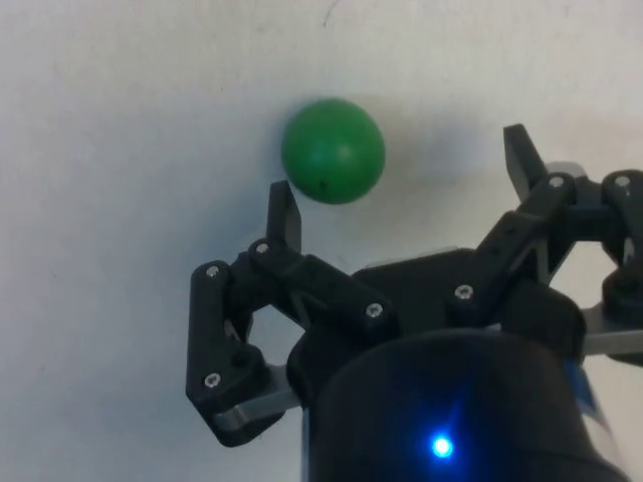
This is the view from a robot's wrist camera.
- the green ball width estimate: 43 mm
- the green ball camera distance: 239 mm
